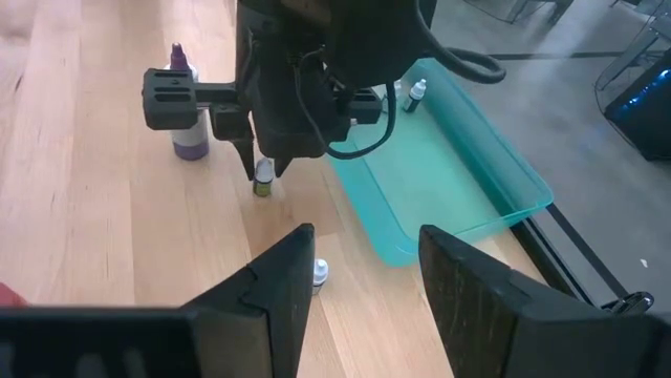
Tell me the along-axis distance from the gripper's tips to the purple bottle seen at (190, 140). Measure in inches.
About 9.0in

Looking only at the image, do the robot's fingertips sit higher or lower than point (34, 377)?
Higher

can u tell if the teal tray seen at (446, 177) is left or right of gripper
Right

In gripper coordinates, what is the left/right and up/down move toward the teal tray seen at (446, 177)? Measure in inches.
5.0in to the right, then 3.1in down

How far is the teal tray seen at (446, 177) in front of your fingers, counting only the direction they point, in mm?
About 301mm

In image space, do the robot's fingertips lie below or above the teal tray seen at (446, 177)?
Below

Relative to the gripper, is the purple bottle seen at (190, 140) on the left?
Yes

